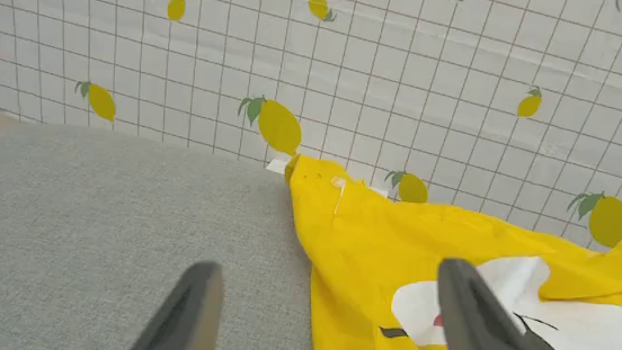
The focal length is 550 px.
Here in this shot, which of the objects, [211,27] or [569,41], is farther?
[211,27]

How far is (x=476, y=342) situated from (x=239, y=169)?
395 mm

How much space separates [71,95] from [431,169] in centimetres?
66.7

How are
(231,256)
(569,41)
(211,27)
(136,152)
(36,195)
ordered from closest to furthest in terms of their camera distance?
1. (231,256)
2. (36,195)
3. (136,152)
4. (569,41)
5. (211,27)

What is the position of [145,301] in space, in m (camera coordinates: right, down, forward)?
(-0.086, 0.065, 0.280)

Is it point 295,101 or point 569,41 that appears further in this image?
point 295,101

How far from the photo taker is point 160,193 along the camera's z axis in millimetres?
389

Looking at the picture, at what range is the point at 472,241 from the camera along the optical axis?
38.1cm

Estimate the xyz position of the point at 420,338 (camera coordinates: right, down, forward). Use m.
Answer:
(0.057, 0.085, 0.279)

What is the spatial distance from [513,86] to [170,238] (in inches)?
26.92

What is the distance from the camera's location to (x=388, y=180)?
3.147ft

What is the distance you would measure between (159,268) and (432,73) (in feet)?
2.21

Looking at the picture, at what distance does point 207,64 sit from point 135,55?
0.13 m

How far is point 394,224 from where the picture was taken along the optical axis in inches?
15.26

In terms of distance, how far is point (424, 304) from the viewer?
0.31m

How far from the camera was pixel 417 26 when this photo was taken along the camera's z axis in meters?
0.86

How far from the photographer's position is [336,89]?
3.040 ft

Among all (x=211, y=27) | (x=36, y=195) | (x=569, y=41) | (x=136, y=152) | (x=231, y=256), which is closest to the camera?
(x=231, y=256)

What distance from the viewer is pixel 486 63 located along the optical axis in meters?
0.86

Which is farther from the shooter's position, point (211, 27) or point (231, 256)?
point (211, 27)

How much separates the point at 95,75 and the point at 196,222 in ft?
2.47

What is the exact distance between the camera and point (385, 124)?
0.93 m

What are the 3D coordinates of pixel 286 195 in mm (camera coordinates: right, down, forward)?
(-19, 16, 428)
